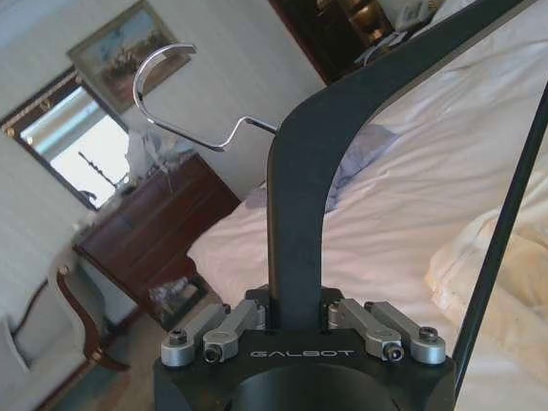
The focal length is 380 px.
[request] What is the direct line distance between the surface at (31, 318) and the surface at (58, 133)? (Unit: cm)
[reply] 148.2 cm
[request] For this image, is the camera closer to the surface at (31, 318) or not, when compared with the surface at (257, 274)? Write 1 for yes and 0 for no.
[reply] 0
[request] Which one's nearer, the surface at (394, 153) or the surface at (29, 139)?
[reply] the surface at (394, 153)
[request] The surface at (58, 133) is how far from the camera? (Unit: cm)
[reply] 294.9 cm
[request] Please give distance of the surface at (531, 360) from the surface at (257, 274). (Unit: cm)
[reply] 69.2 cm
